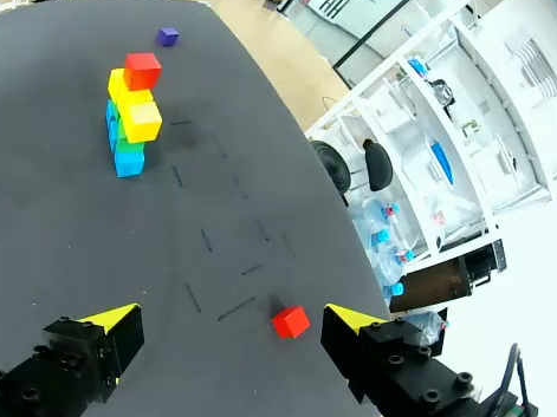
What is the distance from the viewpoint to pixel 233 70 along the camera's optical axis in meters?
0.465

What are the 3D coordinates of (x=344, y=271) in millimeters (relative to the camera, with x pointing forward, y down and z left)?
(412, 106, -116)

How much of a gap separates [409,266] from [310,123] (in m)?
1.309

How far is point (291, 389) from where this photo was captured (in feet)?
0.885

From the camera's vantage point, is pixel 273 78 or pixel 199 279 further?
pixel 273 78

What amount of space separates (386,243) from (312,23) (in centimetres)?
329.1

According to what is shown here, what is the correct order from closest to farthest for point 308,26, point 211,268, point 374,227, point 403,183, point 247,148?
point 211,268, point 247,148, point 374,227, point 403,183, point 308,26

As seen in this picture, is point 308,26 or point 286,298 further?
point 308,26

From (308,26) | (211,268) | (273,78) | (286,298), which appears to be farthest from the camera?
(308,26)

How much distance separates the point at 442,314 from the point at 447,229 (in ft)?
2.059

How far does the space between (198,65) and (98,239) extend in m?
0.373

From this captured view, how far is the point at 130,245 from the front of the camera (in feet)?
0.756

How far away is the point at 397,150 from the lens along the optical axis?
136.0 cm

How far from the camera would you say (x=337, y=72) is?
2.958 m

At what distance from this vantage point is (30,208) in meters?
0.168

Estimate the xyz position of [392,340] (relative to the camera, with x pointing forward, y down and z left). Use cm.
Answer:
(6.9, 4.3, -3.9)

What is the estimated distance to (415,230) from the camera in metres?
1.480

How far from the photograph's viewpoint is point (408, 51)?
105.8cm

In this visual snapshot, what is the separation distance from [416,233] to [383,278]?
57.6 cm

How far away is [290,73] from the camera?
2.152 m

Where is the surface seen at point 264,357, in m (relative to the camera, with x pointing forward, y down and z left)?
(0.269, 0.183, 0.012)

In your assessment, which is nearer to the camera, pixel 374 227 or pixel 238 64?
pixel 238 64

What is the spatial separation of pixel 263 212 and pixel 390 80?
4.551ft
